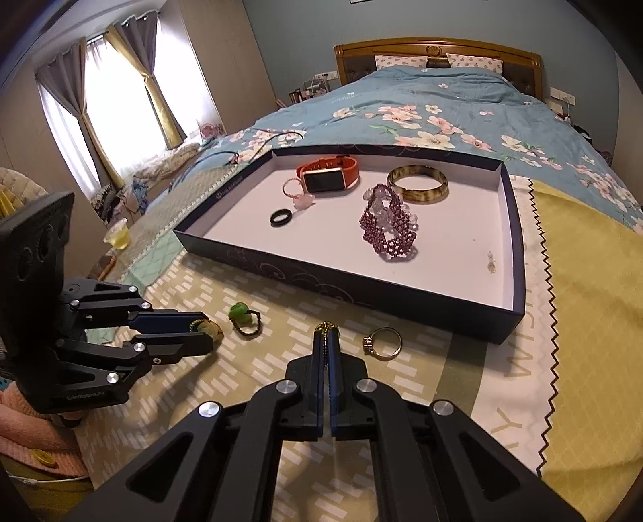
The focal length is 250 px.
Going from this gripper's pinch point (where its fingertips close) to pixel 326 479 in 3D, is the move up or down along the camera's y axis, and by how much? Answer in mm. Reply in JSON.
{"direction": "down", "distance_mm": 60}

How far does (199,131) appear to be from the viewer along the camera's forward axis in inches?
82.04

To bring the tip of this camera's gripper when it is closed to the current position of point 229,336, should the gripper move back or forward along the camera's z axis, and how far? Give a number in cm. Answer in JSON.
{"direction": "forward", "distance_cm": 3.1}

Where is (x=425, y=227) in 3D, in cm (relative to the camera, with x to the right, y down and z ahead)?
(8.3, -4.1, 18.4)

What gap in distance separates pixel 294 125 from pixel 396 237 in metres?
0.99

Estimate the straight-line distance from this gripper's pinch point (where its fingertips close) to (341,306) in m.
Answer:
0.04

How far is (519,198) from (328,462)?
0.27 metres

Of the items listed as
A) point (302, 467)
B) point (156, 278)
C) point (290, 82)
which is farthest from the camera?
point (290, 82)

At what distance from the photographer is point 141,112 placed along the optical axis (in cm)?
147.9

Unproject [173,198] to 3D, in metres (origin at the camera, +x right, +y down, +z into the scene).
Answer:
(-0.284, -0.153, 0.391)

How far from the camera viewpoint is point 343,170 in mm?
229

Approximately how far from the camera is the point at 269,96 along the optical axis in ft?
7.37

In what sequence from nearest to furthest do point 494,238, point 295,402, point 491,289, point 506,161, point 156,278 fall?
point 295,402 → point 491,289 → point 494,238 → point 156,278 → point 506,161

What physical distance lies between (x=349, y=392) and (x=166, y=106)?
9.071ft

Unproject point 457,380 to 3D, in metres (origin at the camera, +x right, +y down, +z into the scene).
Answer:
(0.070, 0.053, 0.107)

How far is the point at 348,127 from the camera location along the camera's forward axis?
524 mm

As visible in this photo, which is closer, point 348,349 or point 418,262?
point 348,349

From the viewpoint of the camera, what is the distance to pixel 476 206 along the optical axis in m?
0.19

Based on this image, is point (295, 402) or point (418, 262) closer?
point (295, 402)

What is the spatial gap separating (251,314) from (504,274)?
180mm

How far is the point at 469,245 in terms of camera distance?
162 mm

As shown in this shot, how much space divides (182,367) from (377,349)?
0.14 metres

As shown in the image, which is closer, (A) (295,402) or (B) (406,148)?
(A) (295,402)

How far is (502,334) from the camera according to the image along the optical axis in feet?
0.34

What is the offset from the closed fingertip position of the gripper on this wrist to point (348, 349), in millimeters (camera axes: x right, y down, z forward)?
(13, 4, 6)

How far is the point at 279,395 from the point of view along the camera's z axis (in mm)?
75

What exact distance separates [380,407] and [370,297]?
0.08 meters
